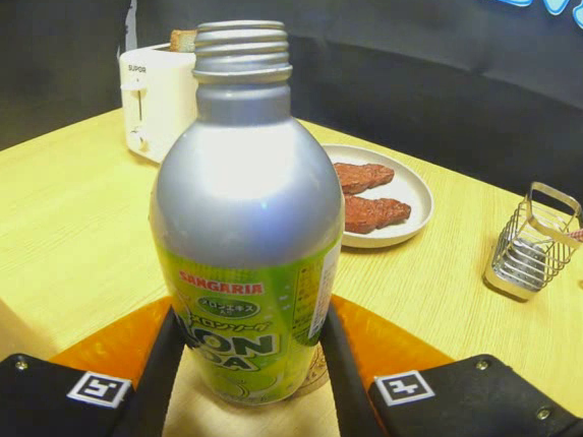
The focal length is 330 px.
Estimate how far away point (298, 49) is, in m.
0.62
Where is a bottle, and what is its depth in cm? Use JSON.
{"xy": [246, 220], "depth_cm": 8.0}
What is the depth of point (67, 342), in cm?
19.7
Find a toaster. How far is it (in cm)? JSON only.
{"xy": [157, 99], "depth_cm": 38.4}
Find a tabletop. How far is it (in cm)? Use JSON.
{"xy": [40, 220], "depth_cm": 33.5}
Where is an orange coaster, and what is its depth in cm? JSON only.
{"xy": [117, 347], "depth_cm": 9.4}
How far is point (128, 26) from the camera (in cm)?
88.5
